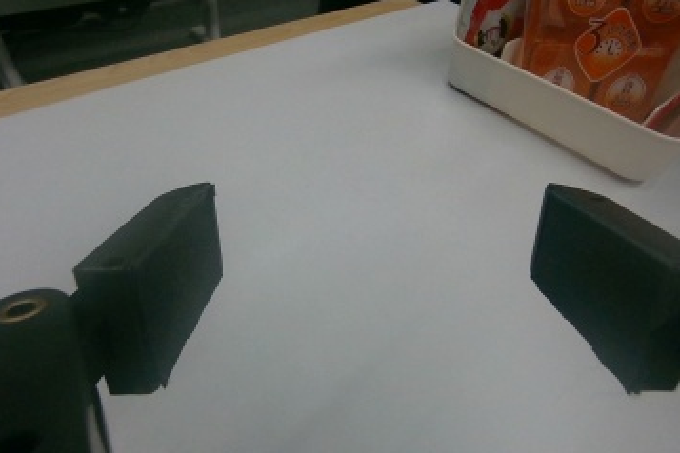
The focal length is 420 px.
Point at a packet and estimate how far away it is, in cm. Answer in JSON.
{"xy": [600, 39], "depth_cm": 35.7}
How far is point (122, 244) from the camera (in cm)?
6.9
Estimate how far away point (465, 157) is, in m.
0.352
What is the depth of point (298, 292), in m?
0.238
